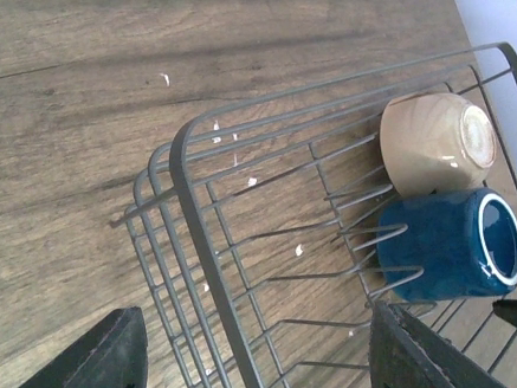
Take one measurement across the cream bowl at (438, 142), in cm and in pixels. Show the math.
True span ≈ 11.2 cm
Opposite edges: (381, 148), (496, 136)
Apparent span = √((496 - 381)² + (148 - 136)²) = 116 px
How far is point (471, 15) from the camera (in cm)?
70.3
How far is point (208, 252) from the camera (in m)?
0.18
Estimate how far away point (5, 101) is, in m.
0.25
